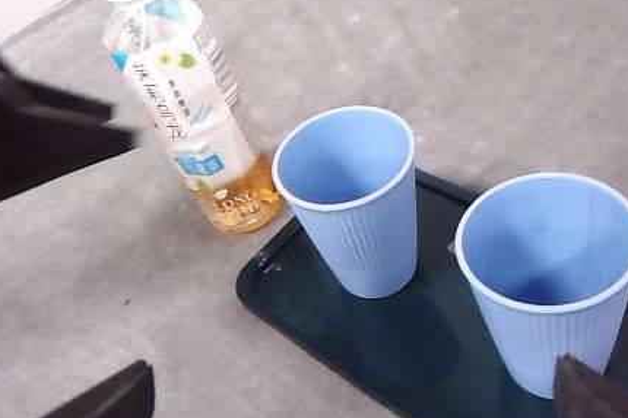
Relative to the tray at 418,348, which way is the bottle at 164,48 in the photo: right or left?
left
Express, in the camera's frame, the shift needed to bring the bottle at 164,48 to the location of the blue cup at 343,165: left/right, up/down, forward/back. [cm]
right: 10.4 centimeters, down: 6.5 centimeters, forward: 3.9 centimeters
